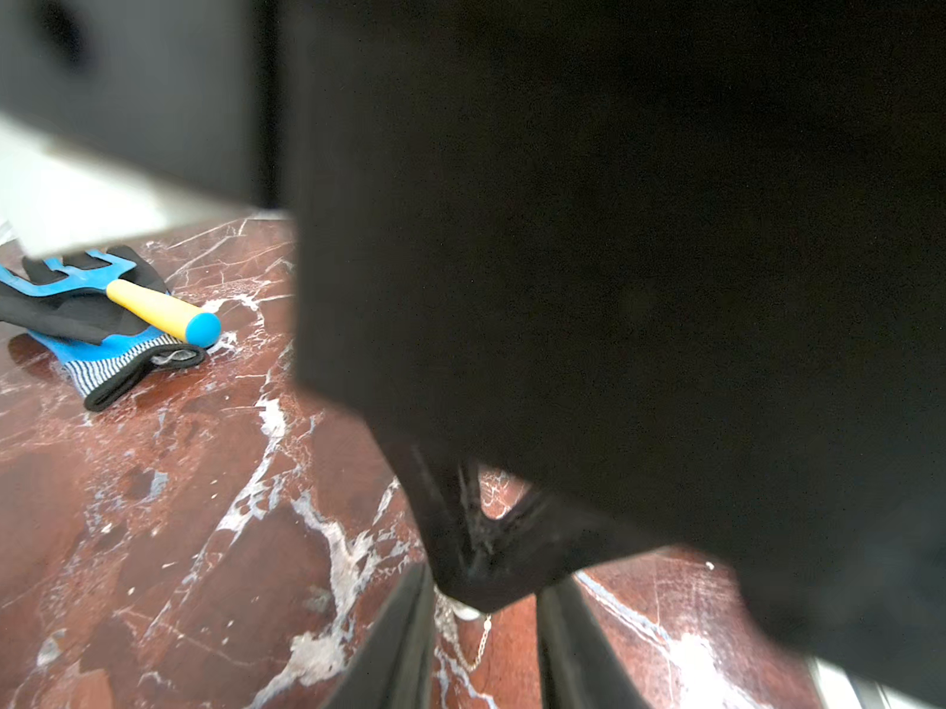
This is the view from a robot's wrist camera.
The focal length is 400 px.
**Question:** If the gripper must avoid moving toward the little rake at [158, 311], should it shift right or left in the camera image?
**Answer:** right

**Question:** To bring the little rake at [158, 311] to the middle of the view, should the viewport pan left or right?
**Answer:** left

